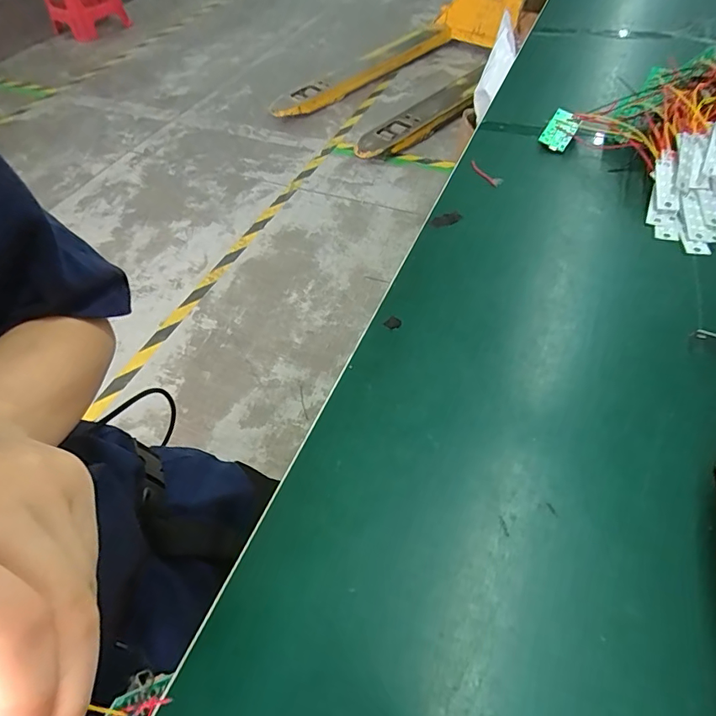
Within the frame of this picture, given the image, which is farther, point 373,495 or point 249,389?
point 249,389

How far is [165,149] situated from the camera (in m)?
2.160

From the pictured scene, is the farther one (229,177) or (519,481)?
(229,177)

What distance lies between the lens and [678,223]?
1.205ft

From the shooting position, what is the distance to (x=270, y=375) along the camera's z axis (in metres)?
1.256

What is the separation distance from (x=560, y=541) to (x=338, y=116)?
2450 millimetres

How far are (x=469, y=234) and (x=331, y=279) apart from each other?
1124 mm

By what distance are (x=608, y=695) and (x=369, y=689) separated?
0.096 m

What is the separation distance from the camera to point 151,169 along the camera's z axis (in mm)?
2001

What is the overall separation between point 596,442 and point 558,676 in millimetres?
118

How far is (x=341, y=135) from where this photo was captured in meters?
2.078

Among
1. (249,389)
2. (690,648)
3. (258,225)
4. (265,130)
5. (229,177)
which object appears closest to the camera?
(690,648)

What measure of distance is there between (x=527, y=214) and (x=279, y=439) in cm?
86.7

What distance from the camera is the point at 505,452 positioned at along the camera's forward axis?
262 mm

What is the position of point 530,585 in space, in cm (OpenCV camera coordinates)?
(8.0, 10.5, 22.1)

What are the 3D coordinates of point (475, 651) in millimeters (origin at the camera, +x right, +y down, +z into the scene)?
(51, 127, 206)

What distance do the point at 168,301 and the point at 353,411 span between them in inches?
52.58

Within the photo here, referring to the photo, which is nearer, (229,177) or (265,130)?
(229,177)

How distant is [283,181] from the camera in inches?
74.84

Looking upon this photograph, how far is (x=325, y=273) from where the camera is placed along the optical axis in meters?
1.511

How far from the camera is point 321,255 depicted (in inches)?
61.40

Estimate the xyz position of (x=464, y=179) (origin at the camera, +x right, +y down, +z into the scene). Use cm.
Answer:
(9.7, -16.3, 43.1)

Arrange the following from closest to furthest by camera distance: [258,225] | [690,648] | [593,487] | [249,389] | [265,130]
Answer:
[690,648], [593,487], [249,389], [258,225], [265,130]
